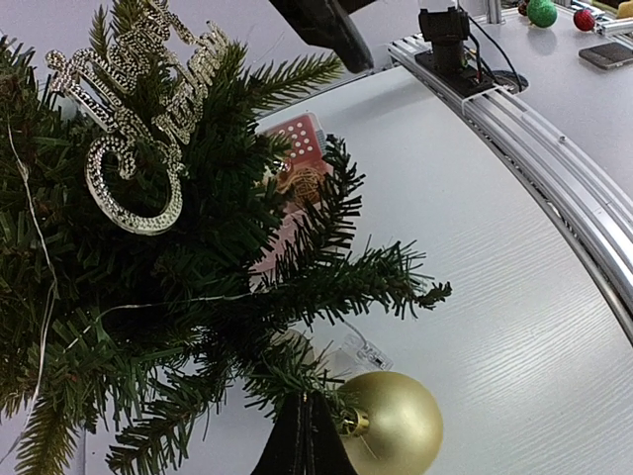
Estimate the distance between the camera and the branches at <341, 203>. Write numbers in words. Answer: Eighteen centimetres.
Checking: how far is the glittery silver script ornament at <129, 129> from the branches at <341, 203>? Write numbers in words. Answer: Eleven centimetres.
How far is the glittery silver script ornament at <129, 129> from where the picture was taken? Write numbers in words. Answer: Nine centimetres.
Quick one: the spot at pixel <193, 169> nearer the lens than the spot at pixel <105, 165>? Answer: No.
Work out how far the spot at pixel <236, 356> is from the camera's viewpoint. Write numbers in words. Answer: Fifteen centimetres.
Would you say the spot at pixel <45, 205> or the spot at pixel <397, 159> is farther from the camera? Answer: The spot at pixel <397, 159>.
How far does the camera sit from the spot at pixel <379, 308>? Write numbers in words. Answer: Thirty-six centimetres.
